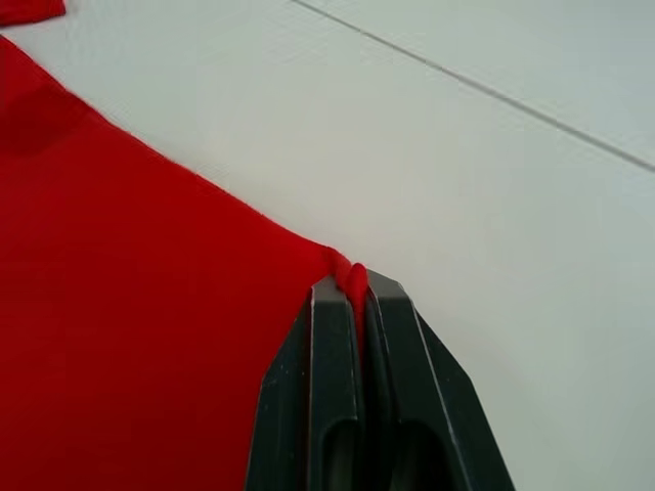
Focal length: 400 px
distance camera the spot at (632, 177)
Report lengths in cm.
16.8
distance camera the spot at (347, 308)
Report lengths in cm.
7.2
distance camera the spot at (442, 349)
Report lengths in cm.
6.6
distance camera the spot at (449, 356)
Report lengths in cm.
6.5
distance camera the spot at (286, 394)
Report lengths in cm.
6.0
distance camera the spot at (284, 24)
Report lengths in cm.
22.7
